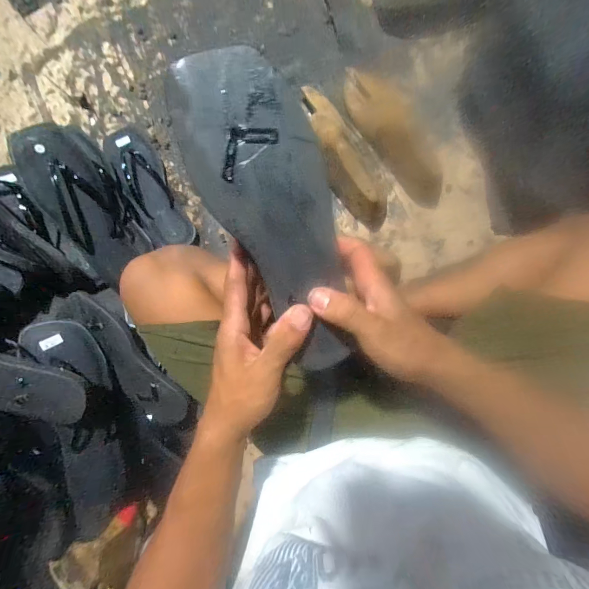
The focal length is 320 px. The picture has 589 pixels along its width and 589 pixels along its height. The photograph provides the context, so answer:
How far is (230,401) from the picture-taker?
243mm

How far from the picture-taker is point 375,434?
373mm

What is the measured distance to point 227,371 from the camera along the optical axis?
0.248 metres

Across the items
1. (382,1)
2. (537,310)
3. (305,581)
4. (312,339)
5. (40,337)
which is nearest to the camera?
(305,581)

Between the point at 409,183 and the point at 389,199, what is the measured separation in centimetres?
4.0

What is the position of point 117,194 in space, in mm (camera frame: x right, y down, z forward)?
(-296, -167, 527)

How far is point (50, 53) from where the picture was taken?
24.35 inches

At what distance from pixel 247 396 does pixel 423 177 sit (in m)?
0.449

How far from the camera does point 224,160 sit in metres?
0.212

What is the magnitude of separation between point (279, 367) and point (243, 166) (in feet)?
0.487

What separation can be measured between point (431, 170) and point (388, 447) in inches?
16.30

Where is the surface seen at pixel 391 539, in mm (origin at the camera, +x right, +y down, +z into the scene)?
(65, 164, 211)

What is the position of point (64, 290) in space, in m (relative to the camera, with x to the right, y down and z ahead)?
(-0.346, -0.006, 0.475)

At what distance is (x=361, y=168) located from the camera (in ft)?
1.510

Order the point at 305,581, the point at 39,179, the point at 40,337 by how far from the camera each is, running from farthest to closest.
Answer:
1. the point at 39,179
2. the point at 40,337
3. the point at 305,581

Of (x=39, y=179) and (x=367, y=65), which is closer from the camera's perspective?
(x=39, y=179)

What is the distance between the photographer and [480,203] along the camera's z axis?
48.8cm

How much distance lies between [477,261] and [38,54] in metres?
0.885

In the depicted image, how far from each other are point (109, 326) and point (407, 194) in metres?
0.500

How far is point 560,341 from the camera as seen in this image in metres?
0.345

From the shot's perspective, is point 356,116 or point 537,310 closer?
point 537,310

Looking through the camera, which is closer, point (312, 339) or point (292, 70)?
point (312, 339)

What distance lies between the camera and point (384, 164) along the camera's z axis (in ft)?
1.717
